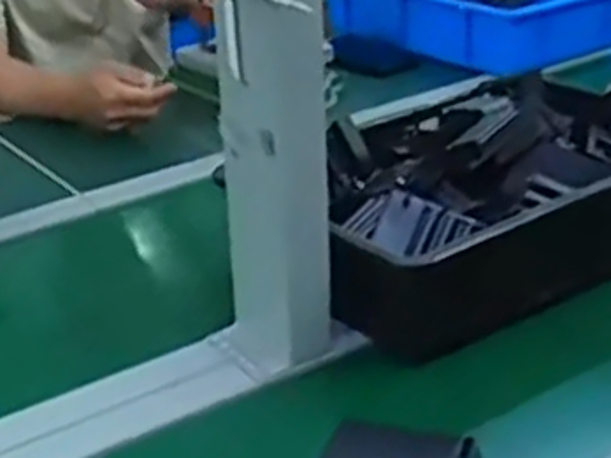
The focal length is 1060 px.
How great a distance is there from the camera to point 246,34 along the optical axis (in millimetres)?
737

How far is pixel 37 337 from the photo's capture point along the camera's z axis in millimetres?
1148

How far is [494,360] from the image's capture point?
3.016 feet

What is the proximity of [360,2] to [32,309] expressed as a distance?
29.81 inches

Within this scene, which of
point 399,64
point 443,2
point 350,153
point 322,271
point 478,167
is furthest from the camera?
point 399,64

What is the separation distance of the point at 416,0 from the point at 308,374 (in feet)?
2.699

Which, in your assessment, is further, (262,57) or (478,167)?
(478,167)

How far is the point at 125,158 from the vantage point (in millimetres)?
1257

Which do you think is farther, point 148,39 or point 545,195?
point 148,39

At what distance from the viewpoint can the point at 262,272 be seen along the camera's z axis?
82.7 cm

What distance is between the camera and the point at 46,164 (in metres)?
1.256

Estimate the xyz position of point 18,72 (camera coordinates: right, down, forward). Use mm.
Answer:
(-387, -212, 1401)

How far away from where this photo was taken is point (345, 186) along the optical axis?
97.7 cm

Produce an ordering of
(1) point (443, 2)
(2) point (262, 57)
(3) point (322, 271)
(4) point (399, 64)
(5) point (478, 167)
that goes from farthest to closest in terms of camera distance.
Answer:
(4) point (399, 64), (1) point (443, 2), (5) point (478, 167), (3) point (322, 271), (2) point (262, 57)

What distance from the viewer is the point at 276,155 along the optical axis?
2.473 ft

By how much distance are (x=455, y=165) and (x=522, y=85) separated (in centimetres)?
20.7

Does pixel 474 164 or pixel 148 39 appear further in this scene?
pixel 148 39

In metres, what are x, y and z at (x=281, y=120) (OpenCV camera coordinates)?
(-0.017, -0.075, 0.740)

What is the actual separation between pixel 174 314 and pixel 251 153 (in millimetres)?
542

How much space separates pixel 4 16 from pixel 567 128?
0.900 metres

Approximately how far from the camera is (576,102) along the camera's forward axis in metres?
1.106

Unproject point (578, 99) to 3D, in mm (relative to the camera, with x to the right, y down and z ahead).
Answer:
(269, -130, 1112)

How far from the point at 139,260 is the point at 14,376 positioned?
0.227 m
